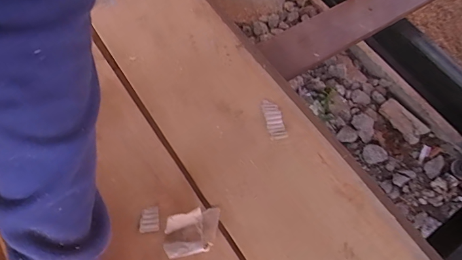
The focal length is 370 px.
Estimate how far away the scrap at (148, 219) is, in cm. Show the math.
Endpoints: (149, 207), (149, 232)
True size ≈ 3.1 cm
Apparent size = 232 − 207 = 25 px
Depth = focal length × true size / apparent size = 370 × 3.1 / 25 = 45.9 cm
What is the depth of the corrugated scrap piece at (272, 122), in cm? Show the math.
Endpoints: (266, 100), (278, 139)
True size ≈ 6.1 cm
Apparent size = √((278 − 266)² + (139 − 100)²) = 41 px
Depth = focal length × true size / apparent size = 370 × 6.1 / 41 = 55.0 cm
